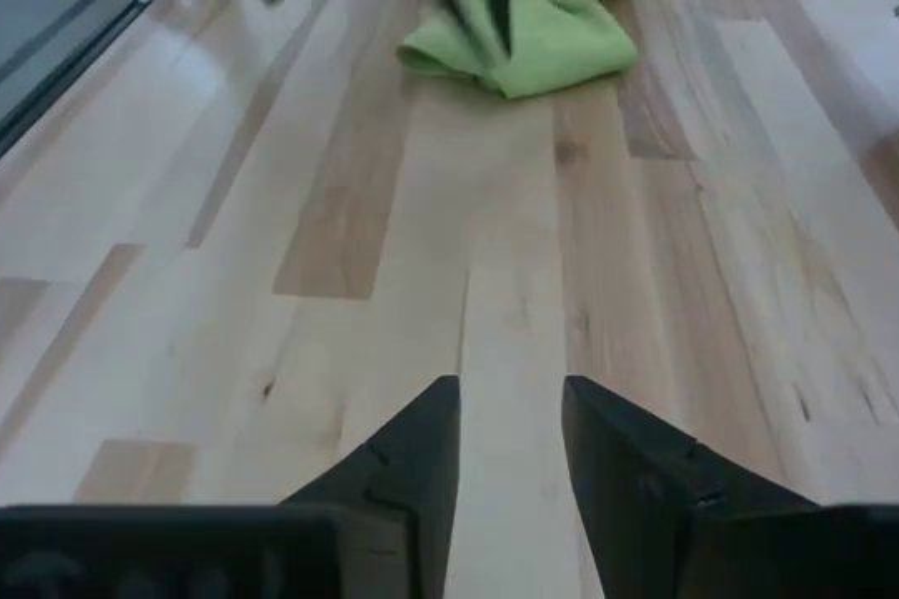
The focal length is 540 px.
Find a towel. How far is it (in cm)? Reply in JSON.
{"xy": [575, 47], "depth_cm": 35.0}
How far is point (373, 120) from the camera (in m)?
0.333
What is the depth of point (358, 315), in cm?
24.0
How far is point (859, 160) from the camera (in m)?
0.314
